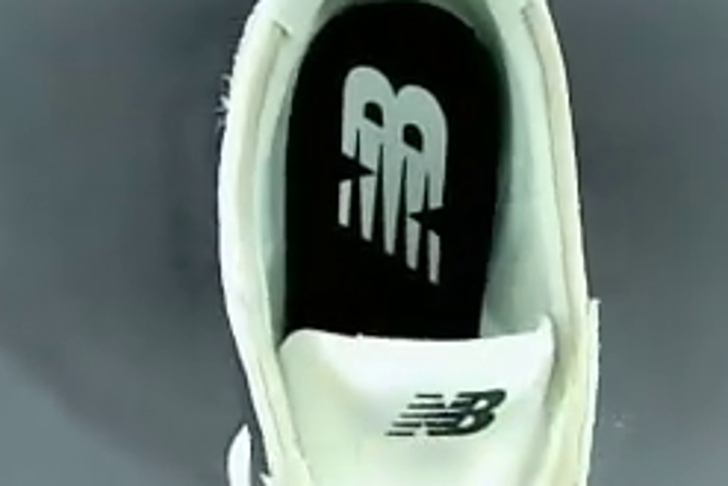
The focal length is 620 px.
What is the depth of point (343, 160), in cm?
16.6
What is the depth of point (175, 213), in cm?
20.3
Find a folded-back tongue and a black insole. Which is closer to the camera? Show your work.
Folded-back tongue: pixel (420, 431), depth ≈ 12.1 cm
Black insole: pixel (393, 136), depth ≈ 16.5 cm
Compare the depths: 12.1 < 16.5
Closer: folded-back tongue
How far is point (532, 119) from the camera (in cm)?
13.2
